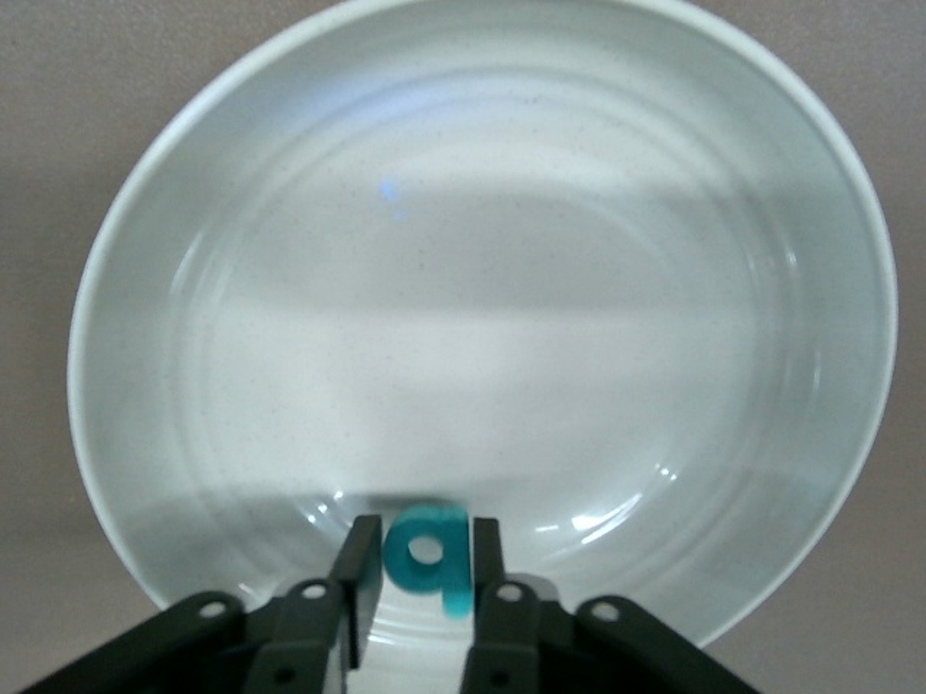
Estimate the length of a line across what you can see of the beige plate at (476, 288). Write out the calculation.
Real span ≈ 18.5 cm
Opposite edges: (83, 279), (895, 337)
Apparent span = √((895 − 83)² + (337 − 279)²) = 814 px
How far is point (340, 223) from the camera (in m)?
0.133
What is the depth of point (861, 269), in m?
0.134
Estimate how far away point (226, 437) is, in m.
0.148
